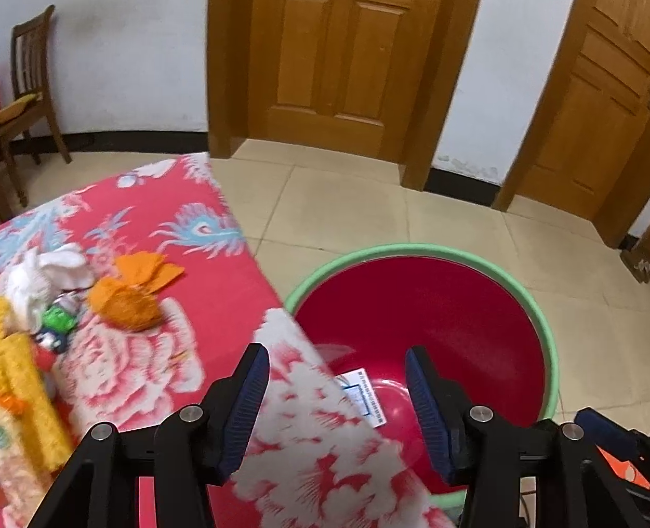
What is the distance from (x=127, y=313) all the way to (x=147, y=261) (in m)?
0.05

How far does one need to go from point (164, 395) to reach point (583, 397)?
116.0 centimetres

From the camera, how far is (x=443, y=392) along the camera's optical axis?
8.5 cm

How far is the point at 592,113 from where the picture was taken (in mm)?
1029

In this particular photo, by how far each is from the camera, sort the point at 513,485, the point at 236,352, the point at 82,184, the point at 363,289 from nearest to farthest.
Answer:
the point at 513,485 < the point at 236,352 < the point at 363,289 < the point at 82,184

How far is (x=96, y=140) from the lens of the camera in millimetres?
1331

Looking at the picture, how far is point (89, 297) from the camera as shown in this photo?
17.7 cm

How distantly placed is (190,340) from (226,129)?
1.31 meters

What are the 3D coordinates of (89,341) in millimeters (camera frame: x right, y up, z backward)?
(-165, -53, -174)

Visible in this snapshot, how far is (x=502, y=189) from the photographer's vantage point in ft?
4.16

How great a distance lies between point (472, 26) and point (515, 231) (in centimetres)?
89.8

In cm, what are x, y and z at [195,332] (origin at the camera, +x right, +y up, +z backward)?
(-8.5, -4.4, -19.4)

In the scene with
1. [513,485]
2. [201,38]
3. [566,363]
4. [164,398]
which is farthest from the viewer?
[201,38]

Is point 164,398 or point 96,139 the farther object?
point 96,139

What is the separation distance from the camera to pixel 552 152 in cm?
124.4

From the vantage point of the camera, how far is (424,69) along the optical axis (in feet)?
3.75

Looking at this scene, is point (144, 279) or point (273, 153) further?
point (273, 153)

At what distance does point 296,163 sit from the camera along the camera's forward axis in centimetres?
139.5

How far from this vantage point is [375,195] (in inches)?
50.78

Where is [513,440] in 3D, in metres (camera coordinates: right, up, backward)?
(0.045, -0.043, -0.059)

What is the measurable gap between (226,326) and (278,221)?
0.94 meters

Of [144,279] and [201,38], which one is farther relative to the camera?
[201,38]

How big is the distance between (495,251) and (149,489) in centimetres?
129.6
